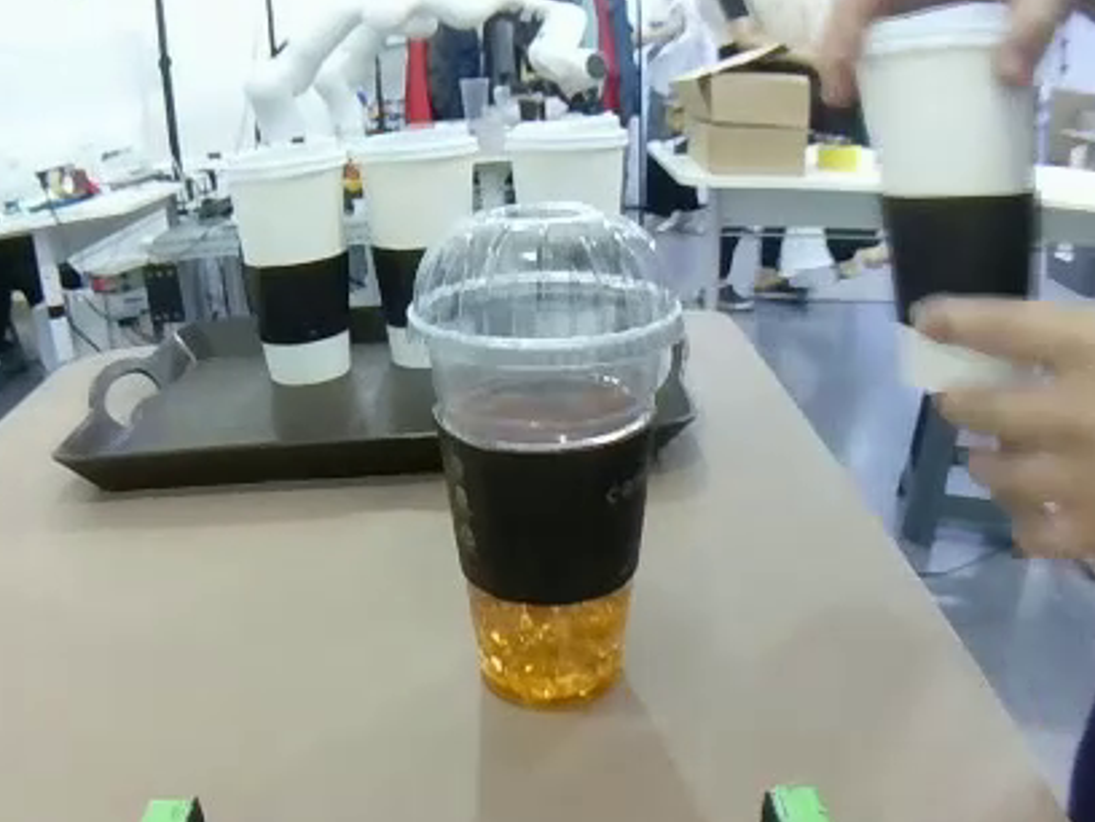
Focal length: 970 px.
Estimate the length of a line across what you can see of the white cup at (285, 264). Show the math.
Physical size ≈ 7.2 cm
Endpoints: (245, 266), (347, 263)
Apparent size = √((347 - 245)² + (266 - 263)²) = 102 px
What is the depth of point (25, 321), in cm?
299.5
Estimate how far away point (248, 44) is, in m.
2.441
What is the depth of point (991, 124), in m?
0.297
